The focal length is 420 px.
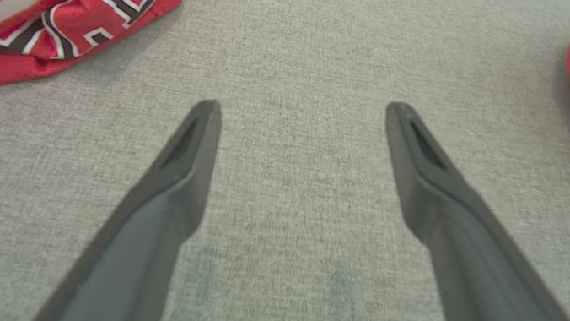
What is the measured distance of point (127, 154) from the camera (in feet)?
0.540

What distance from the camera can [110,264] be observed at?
0.227 ft

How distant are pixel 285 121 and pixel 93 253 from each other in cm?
12.7

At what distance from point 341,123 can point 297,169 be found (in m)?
0.035

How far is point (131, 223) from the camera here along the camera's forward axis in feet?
0.246

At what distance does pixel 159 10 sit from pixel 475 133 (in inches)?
6.81

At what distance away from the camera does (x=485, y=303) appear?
0.066 m

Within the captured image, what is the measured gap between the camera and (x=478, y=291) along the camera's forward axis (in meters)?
0.067

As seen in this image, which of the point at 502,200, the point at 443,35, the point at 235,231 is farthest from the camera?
the point at 443,35

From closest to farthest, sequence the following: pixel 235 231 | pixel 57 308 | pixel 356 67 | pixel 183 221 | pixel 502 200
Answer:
pixel 57 308 < pixel 183 221 < pixel 235 231 < pixel 502 200 < pixel 356 67

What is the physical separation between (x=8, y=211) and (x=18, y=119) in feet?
0.129

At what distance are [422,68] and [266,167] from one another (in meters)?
0.117

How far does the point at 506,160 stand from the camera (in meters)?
0.202

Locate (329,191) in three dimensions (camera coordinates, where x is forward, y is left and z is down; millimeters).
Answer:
(173, -18, 12)

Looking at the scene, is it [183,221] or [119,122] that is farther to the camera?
[119,122]

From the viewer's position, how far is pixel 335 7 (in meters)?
0.250

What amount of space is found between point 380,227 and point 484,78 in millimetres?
128

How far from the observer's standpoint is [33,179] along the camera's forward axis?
0.498 feet

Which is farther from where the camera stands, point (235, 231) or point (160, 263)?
point (235, 231)

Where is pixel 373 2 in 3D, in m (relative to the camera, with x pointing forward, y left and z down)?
(0.264, -0.060, -0.105)

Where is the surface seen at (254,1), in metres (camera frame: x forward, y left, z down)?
(0.237, 0.018, -0.095)

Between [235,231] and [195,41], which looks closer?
[235,231]

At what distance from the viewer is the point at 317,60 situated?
0.709 ft
